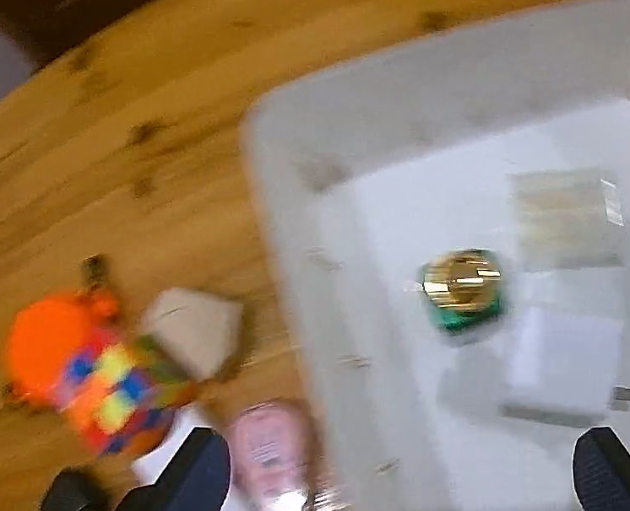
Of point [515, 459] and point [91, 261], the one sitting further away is point [91, 261].
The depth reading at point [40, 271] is 15 inches.
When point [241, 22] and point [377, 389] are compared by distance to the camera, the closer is point [377, 389].
